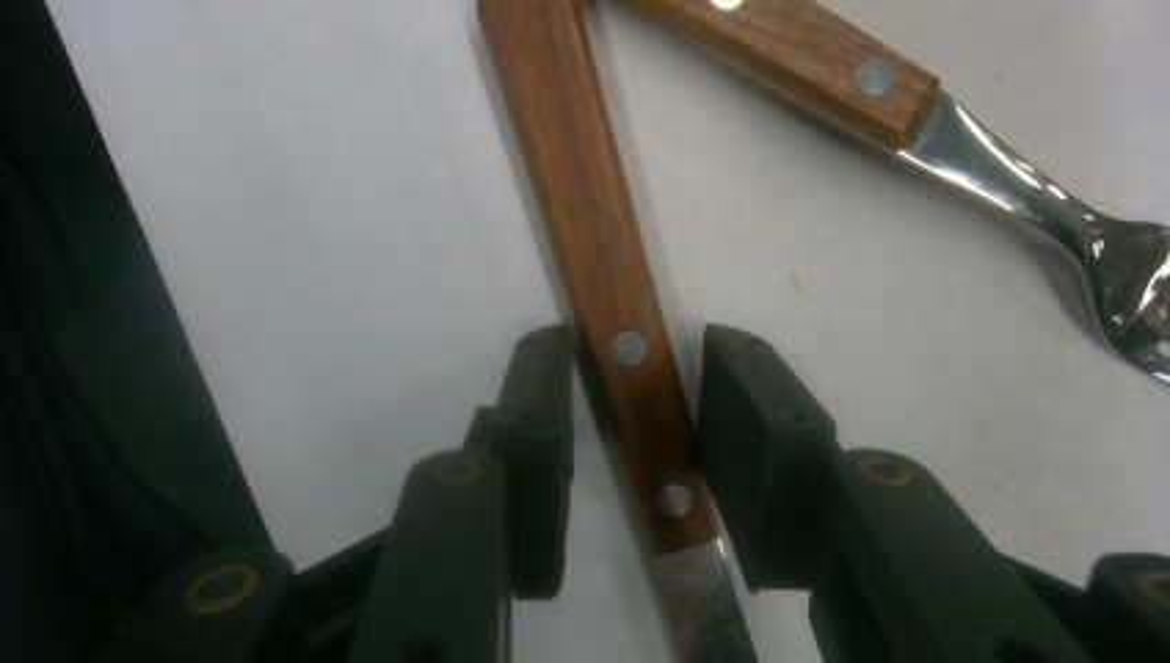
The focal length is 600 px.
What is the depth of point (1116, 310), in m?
0.108
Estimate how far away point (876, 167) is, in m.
0.109
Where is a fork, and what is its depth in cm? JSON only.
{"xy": [884, 106], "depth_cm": 9.4}
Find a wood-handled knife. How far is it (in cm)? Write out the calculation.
Position in the image: (594, 236)
Edges: (582, 340), (662, 318)
Apparent span = √((662 - 582)² + (340 - 318)²) = 83 px
Real span ≈ 1.4 cm
Distance from the camera = focal length · real span / apparent span = 600 · 1.4 / 83 = 10.1 cm
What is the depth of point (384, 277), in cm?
10.9
